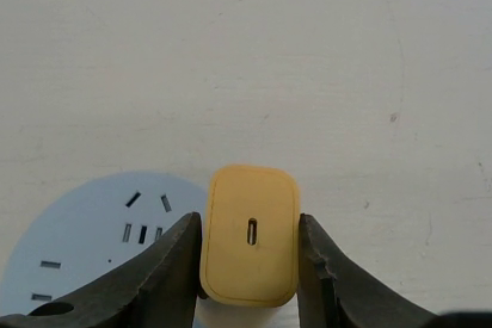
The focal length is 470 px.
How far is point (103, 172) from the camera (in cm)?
22.6
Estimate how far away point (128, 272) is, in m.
0.097
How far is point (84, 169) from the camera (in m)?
0.225
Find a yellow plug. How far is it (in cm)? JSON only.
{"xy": [250, 251], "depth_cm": 13.0}
